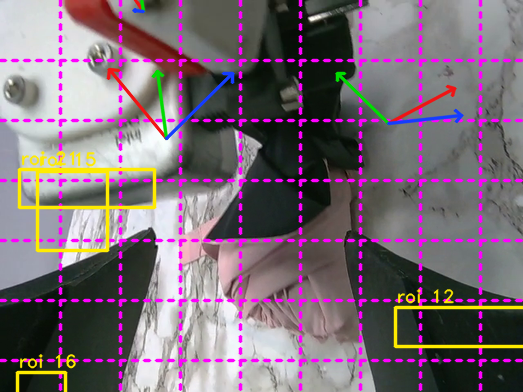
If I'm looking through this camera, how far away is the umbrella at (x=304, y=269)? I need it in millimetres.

Its depth is about 161 millimeters.

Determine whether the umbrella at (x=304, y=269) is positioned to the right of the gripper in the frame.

yes

